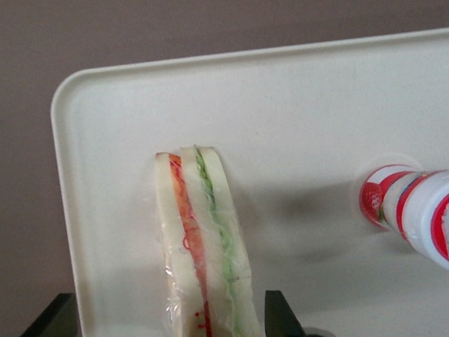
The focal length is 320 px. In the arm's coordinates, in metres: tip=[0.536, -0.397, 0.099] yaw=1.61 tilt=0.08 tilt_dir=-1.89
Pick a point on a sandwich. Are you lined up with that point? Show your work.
Sandwich: at (201, 258)
Where the gripper would land: (172, 268)
Gap right in the picture ≈ 0.016 m
Gap up in the picture ≈ 0.004 m
Picture right, in the arm's axes = (cos(yaw), sin(yaw)) = (cos(1.61), sin(1.61)) = (-0.039, 0.999)
Picture up, in the arm's axes = (-sin(yaw), cos(yaw)) = (-0.999, -0.039)
Move = gap right × picture right + gap up × picture up = 0.016 × (-0.039, 0.999) + 0.004 × (-0.999, -0.039) = (-0.005, 0.016) m
Target = tip + move = (0.536, -0.397) + (-0.005, 0.016) = (0.531, -0.381) m
Distance to move = √((-0.005)² + 0.016²) = 0.017 m
Lined up (within 0.02 m)? 0.017 < 0.02, so yes
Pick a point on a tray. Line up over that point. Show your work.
Tray: at (298, 125)
Where the gripper would land: (172, 268)
Gap right in the picture ≈ 0.086 m
Gap up in the picture ≈ 0.081 m
Picture right, in the arm's axes = (cos(yaw), sin(yaw)) = (cos(1.61), sin(1.61)) = (-0.039, 0.999)
Picture up, in the arm's axes = (-sin(yaw), cos(yaw)) = (-0.999, -0.039)
Move = gap right × picture right + gap up × picture up = 0.086 × (-0.039, 0.999) + 0.081 × (-0.999, -0.039) = (-0.084, 0.083) m
Target = tip + move = (0.536, -0.397) + (-0.084, 0.083) = (0.452, -0.314) m
Distance to move = √((-0.084)² + 0.083²) = 0.118 m
Lined up to begin with (within 0.02 m)? 0.118 ≥ 0.02, so no
